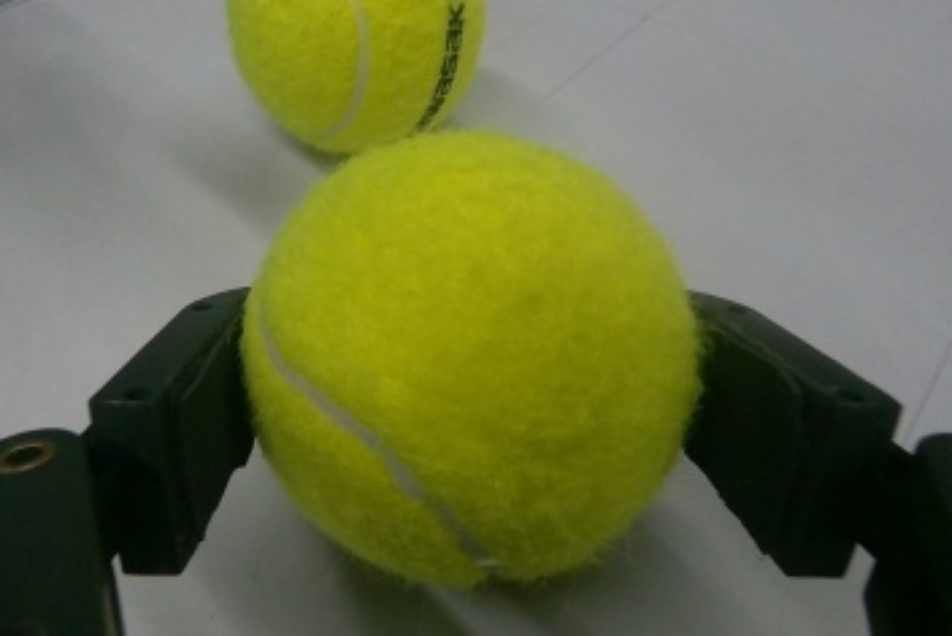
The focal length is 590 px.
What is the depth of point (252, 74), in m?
0.145
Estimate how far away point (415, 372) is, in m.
0.061
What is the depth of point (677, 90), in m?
0.184
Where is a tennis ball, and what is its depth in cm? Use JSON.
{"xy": [355, 55], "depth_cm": 13.0}
